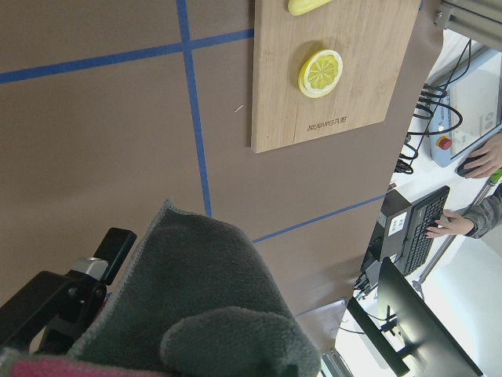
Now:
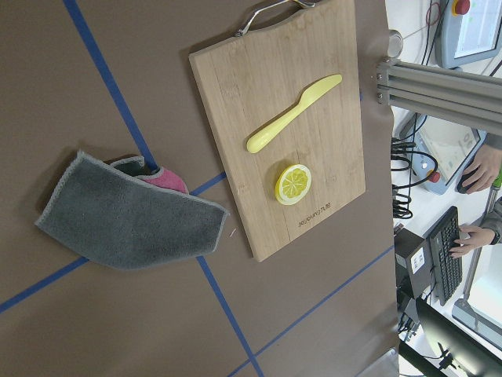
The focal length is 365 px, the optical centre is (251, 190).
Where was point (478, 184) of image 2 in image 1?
[479, 171]
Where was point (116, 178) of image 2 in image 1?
out of view
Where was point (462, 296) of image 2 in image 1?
[417, 279]
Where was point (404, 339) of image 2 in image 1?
[355, 297]
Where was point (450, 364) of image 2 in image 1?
[390, 329]
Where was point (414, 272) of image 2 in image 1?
[389, 234]
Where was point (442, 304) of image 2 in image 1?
hidden
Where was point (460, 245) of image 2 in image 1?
[437, 226]
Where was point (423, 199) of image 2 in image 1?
[424, 167]
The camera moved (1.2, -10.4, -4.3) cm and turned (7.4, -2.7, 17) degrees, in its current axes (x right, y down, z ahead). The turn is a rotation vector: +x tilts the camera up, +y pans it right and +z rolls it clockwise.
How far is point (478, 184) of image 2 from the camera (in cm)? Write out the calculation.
Match in image 1: (479, 171)
Lens distortion: small
With the camera's turn undone = (479, 171) rotated by (-7.4, 2.7, -17) degrees = (492, 148)
Parallax in y = 148 - 184 = -36 px
Pixels from centre = 148 - 190 = -42 px
Depth = (focal length * move down - pixels from centre * move ahead) / parallax = (365 * (-10.4) - (-42) * (-4.3)) / (-36) = (-3796 - 180.6) / (-36) = -3976.6 / (-36) = 110.5 cm
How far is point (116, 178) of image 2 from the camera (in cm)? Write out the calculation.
Match in image 1: out of view, so can't triangulate
Depth by eye: about 39.8 cm
